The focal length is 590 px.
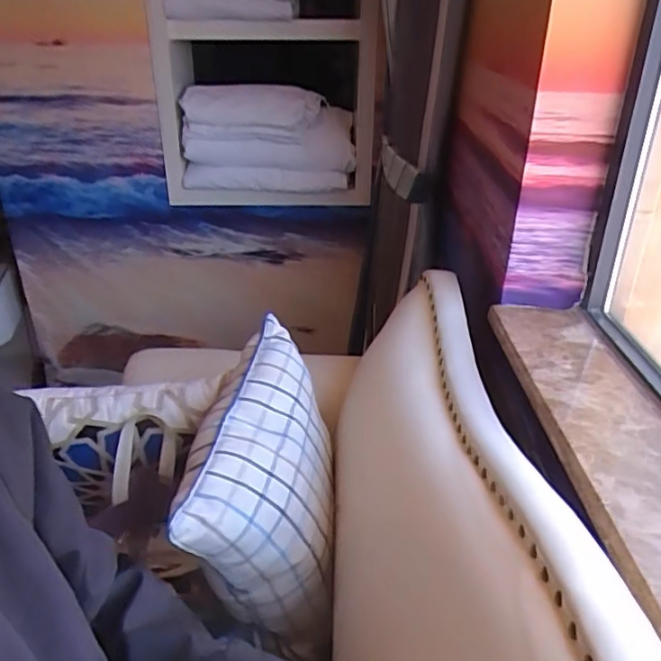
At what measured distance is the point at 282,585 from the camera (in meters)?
0.854

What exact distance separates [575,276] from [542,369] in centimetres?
23.1

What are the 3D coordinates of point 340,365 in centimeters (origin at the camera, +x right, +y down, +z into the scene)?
(2.4, 7.9, 134.8)

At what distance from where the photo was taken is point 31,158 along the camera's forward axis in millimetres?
1731

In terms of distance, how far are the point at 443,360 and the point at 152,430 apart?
50.6cm

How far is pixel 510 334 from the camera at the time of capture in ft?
3.147

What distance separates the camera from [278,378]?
97.4cm

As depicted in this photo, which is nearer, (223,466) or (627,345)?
(223,466)

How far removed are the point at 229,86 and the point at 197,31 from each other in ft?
0.577

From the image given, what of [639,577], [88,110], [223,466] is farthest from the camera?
[88,110]

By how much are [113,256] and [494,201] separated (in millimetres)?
1225

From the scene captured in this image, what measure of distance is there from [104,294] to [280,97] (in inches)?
32.44

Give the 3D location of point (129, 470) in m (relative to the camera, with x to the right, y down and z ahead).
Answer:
(-0.329, 0.229, 0.968)

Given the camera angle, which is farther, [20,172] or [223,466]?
[20,172]

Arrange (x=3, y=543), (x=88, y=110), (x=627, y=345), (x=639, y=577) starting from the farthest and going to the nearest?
(x=88, y=110) → (x=627, y=345) → (x=639, y=577) → (x=3, y=543)

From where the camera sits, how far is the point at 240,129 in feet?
5.497

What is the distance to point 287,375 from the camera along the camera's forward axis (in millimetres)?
988

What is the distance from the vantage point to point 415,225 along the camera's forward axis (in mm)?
1582

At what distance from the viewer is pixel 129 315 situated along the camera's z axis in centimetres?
191.8

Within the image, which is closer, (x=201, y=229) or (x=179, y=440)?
(x=179, y=440)

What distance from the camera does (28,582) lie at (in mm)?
282

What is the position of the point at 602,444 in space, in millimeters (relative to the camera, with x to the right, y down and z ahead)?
(335, 141, 731)

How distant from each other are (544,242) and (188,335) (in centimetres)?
125.1
